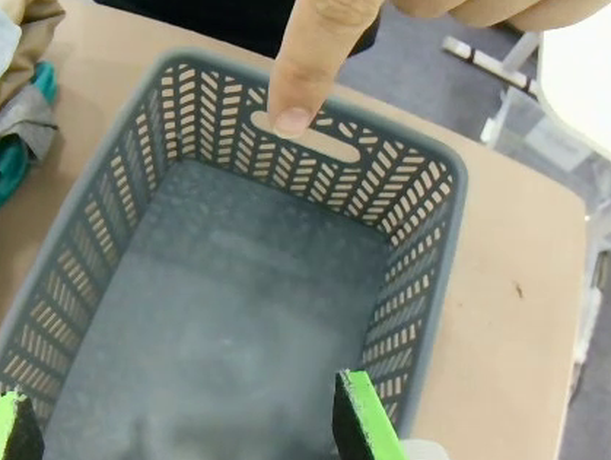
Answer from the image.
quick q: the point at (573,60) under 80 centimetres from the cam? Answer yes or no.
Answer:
Yes.
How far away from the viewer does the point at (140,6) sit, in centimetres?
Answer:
60.5 centimetres.
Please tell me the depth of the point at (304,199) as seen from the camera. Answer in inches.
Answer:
17.4 inches.
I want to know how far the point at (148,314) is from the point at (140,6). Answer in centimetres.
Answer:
41.9 centimetres.
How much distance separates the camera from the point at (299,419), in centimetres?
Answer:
37.0 centimetres.
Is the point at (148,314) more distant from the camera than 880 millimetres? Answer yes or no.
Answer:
No.
